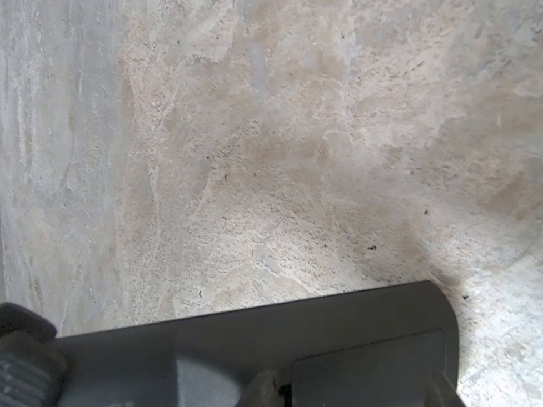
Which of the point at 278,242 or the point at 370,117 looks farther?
the point at 278,242

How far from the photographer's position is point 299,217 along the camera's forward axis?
0.178 m

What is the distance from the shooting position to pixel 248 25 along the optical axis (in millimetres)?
185

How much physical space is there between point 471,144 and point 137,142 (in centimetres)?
20.6

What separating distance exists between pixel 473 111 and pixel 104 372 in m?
0.133

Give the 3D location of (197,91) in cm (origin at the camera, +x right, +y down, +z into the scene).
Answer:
(-3.9, -5.8, 21.5)

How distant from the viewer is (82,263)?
0.327 metres

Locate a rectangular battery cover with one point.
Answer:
(367, 376)

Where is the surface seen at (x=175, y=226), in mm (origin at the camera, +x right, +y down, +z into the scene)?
(-55, 12, 242)

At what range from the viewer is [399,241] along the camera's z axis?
145 mm

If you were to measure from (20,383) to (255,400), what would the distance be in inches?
2.14

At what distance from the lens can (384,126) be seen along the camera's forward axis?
143 mm

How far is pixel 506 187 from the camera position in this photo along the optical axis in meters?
0.116

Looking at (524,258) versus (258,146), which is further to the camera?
(258,146)

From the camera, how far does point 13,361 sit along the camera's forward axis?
0.098m

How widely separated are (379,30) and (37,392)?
14.6 centimetres

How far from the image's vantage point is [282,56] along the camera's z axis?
17.3 cm

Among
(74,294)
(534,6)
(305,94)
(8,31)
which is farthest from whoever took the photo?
(8,31)
